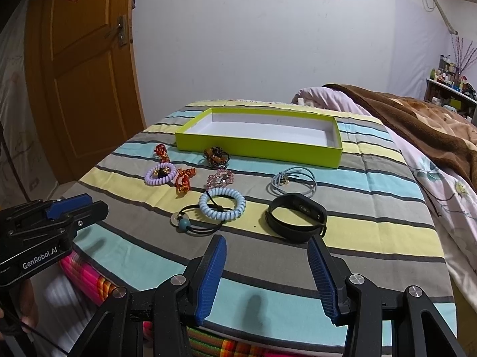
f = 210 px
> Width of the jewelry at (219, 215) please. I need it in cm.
Approximately 5.3 cm
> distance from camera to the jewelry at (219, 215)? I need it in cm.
Approximately 21.2 cm
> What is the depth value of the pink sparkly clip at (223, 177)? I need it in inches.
Approximately 11.0 in
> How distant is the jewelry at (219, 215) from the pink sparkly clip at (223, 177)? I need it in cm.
Approximately 8.1 cm
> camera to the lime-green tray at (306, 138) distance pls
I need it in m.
Approximately 0.379 m
